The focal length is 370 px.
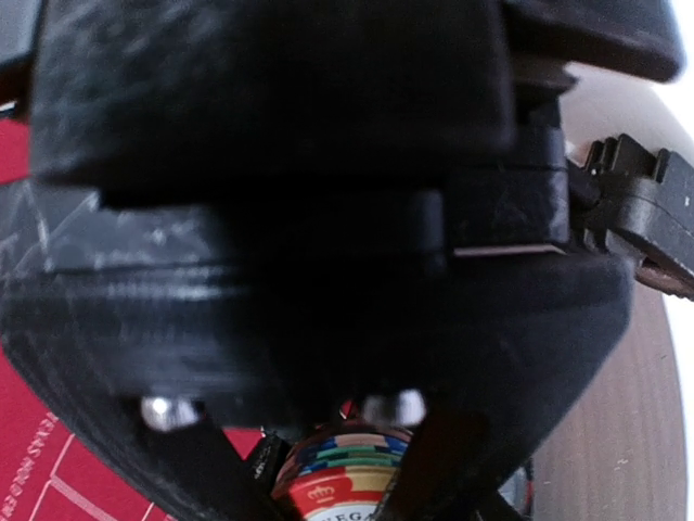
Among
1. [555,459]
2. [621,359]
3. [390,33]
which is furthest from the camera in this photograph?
[621,359]

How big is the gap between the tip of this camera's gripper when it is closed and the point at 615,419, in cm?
24.6

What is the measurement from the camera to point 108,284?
0.082 feet

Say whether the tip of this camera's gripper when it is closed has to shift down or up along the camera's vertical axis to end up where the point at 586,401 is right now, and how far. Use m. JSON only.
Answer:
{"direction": "down", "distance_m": 0.046}

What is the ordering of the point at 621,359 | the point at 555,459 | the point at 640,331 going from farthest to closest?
the point at 640,331 → the point at 621,359 → the point at 555,459

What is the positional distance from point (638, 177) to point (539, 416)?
0.058 meters

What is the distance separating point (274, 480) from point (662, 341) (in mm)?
384

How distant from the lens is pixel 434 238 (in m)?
0.027

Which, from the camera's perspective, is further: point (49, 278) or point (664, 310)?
point (664, 310)

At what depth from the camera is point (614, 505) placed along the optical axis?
190 mm

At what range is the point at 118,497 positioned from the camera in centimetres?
11.1

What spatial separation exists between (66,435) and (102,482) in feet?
0.083

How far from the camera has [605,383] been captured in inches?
8.73

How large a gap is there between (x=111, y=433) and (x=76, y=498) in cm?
14.6

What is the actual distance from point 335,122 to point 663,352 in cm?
40.3

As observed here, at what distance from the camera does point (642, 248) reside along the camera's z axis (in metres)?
0.064

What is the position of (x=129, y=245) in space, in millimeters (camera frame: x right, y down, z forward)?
(-17, -1, 25)

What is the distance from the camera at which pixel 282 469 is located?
64mm

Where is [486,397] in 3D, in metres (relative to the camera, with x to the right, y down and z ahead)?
(0.013, 0.013, 0.031)

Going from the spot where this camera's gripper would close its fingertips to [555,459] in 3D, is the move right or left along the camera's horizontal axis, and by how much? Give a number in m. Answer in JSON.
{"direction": "right", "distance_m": 0.129}

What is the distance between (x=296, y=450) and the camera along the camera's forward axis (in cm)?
6.6

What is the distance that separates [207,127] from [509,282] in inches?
0.99

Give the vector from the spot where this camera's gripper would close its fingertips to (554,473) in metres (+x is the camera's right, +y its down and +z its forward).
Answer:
(0.128, 0.084, 0.091)

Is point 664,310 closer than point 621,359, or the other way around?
point 621,359

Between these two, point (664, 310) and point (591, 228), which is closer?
point (591, 228)

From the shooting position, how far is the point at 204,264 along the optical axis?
0.085ft

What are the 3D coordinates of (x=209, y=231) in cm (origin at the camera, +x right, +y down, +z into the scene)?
(-1.0, -0.2, 2.6)
